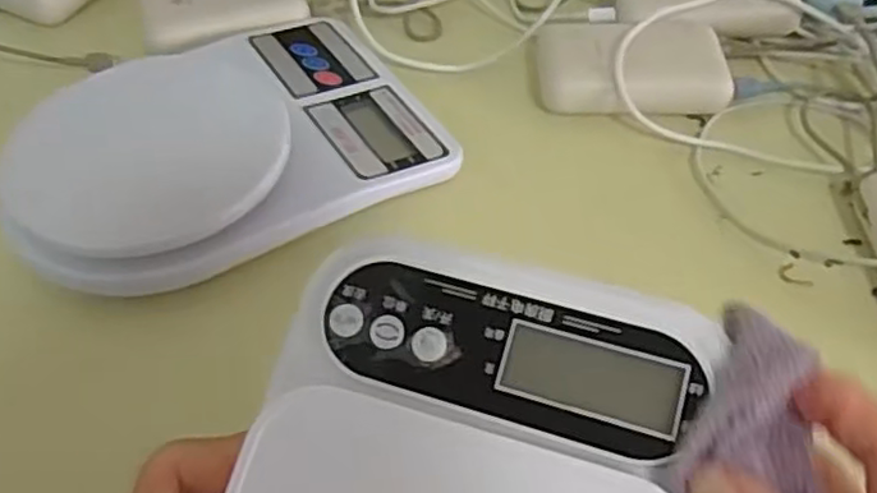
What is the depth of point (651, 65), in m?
0.445
